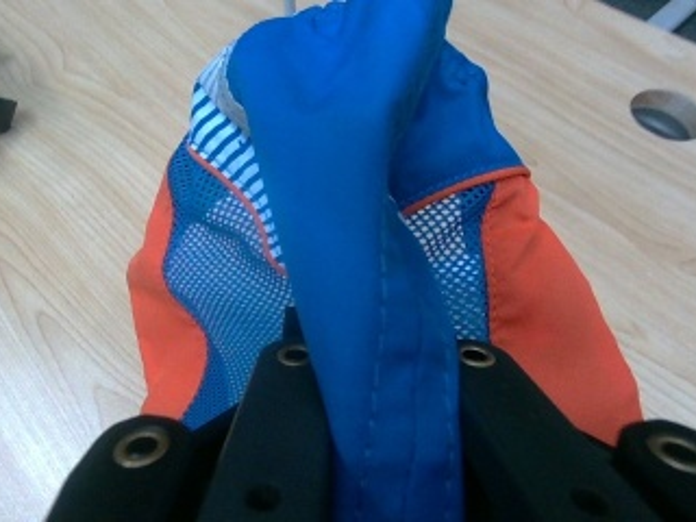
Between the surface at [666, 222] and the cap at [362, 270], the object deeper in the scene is the surface at [666, 222].
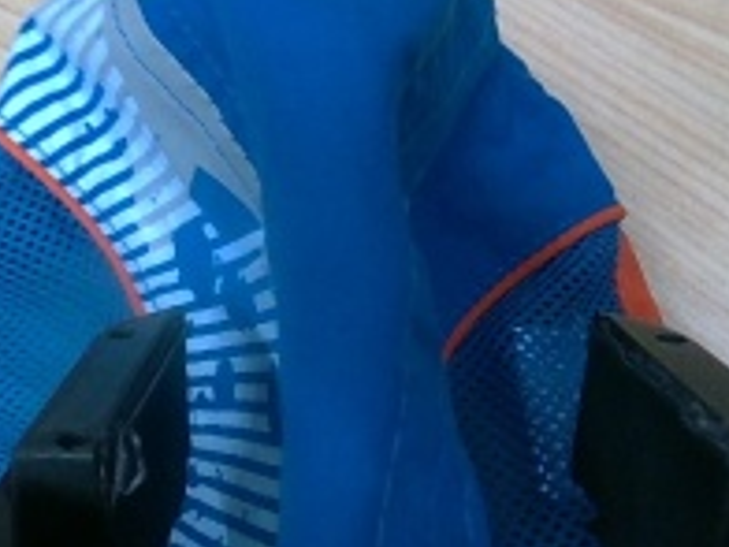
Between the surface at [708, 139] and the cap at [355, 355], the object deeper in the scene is the surface at [708, 139].
